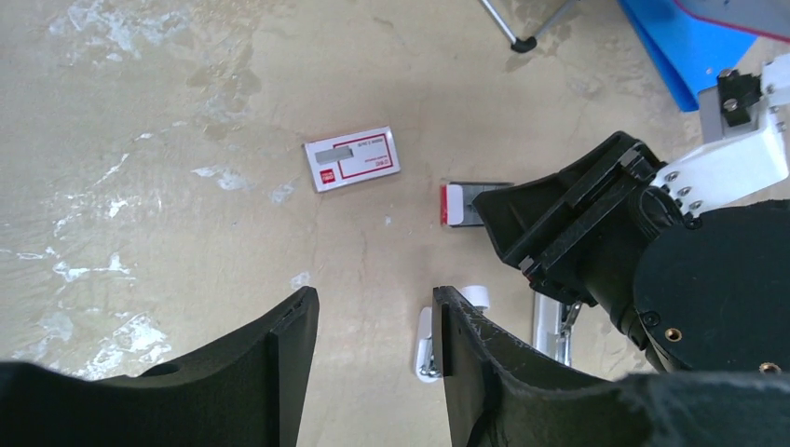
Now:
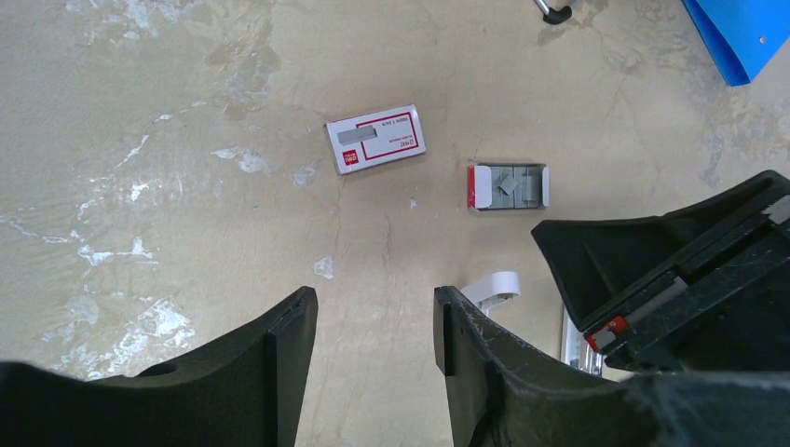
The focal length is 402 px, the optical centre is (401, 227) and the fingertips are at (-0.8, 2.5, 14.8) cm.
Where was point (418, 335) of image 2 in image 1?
[393, 348]
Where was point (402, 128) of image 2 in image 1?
[378, 149]
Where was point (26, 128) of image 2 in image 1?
[4, 145]
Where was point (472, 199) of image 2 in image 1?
[445, 216]
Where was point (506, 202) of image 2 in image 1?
[477, 219]
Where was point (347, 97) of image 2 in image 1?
[324, 118]
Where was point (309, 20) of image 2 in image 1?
[289, 46]
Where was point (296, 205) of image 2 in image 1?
[274, 222]
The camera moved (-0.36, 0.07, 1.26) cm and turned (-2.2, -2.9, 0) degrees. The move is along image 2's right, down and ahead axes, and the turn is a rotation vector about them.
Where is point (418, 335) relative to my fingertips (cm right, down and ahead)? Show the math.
In image 1: (393, 348)
Lens distortion: small
Corrected for the turn = (393, 348) rotated by (2.2, 2.9, 0) degrees = (413, 331)
Parallax in x = 413 - 418 = -5 px, too small to triangulate
Depth by eye ≈ 32.9 cm
Right of the camera = (x - centre x) · depth / focal length = (418 - 401) · 32.9 / 402 = 1.4 cm
Down from the camera = (y - centre y) · depth / focal length = (335 - 227) · 32.9 / 402 = 8.8 cm
From the fingertips = (right, down, depth) - fingertips = (1.4, 8.8, 32.9) - (-0.8, 2.5, 14.8) = (2.2, 6.3, 18.1) cm
Would the fingertips close on that exact spot? no
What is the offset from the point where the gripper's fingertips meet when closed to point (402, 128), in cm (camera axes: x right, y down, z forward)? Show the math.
In image 1: (378, 149)
Lens distortion: small
Corrected for the turn = (378, 149) rotated by (2.2, 2.9, 0) degrees = (398, 133)
Parallax in y = 133 - 128 = 5 px, too small to triangulate
Depth by eye ≈ 29.6 cm
Right of the camera = (x - centre x) · depth / focal length = (402 - 401) · 29.6 / 402 = 0.1 cm
Down from the camera = (y - centre y) · depth / focal length = (128 - 227) · 29.6 / 402 = -7.3 cm
From the fingertips = (right, down, depth) - fingertips = (0.1, -7.3, 29.6) - (-0.8, 2.5, 14.8) = (0.9, -9.8, 14.8) cm
Would the fingertips close on that exact spot? no
